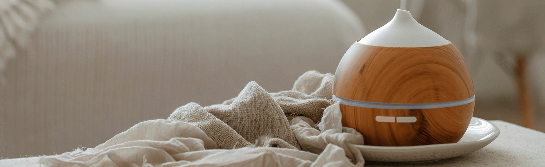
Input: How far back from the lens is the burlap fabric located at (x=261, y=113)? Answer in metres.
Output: 0.818 metres
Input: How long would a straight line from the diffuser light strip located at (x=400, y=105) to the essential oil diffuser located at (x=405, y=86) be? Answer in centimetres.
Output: 2.1 centimetres
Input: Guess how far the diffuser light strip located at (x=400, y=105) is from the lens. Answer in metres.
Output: 0.729 metres
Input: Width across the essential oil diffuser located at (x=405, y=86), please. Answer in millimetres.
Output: 157 millimetres
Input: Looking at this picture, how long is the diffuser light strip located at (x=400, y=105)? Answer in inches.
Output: 6.2 inches
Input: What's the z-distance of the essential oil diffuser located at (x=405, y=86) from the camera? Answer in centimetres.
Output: 72.6 centimetres
